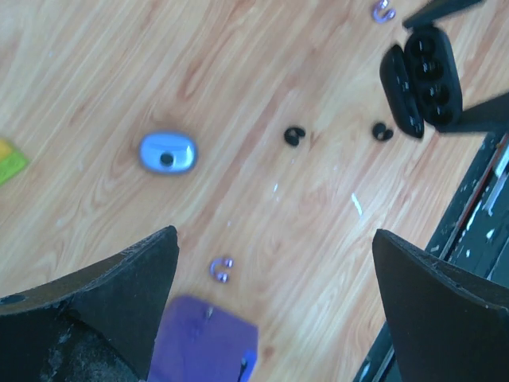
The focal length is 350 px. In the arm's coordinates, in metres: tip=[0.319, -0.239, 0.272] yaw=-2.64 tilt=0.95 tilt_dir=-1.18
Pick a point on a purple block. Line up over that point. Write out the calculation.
Purple block: at (206, 343)
Where the gripper would land: (241, 220)
Gap right in the image ≈ -0.036 m
Gap up in the image ≈ -0.113 m
Image right, in the arm's axes = (cos(yaw), sin(yaw)) = (cos(-2.64), sin(-2.64)) = (-0.877, -0.481)
Image up, in the arm's axes = (-sin(yaw), cos(yaw)) = (0.481, -0.877)
Move = gap right × image right + gap up × image up = -0.036 × (-0.877, -0.481) + (-0.113) × (0.481, -0.877) = (-0.023, 0.116) m
Goal = tip + move = (0.319, -0.239) + (-0.023, 0.116) = (0.296, -0.123) m
Length of the move = √((-0.023)² + 0.116²) = 0.118 m
Lined up before moving (within 0.02 m)? 0.118 ≥ 0.02, so no
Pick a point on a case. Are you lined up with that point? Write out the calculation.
Case: at (422, 79)
Where the gripper would land: (241, 220)
Gap right in the image ≈ 0.100 m
Gap up in the image ≈ 0.093 m
Image right, in the arm's axes = (cos(yaw), sin(yaw)) = (cos(-2.64), sin(-2.64)) = (-0.877, -0.481)
Image up, in the arm's axes = (-sin(yaw), cos(yaw)) = (0.481, -0.877)
Move = gap right × image right + gap up × image up = 0.100 × (-0.877, -0.481) + 0.093 × (0.481, -0.877) = (-0.043, -0.130) m
Goal = tip + move = (0.319, -0.239) + (-0.043, -0.130) = (0.276, -0.369) m
Length of the move = √((-0.043)² + (-0.130)²) = 0.137 m
Lined up (within 0.02 m)? 0.137 ≥ 0.02, so no
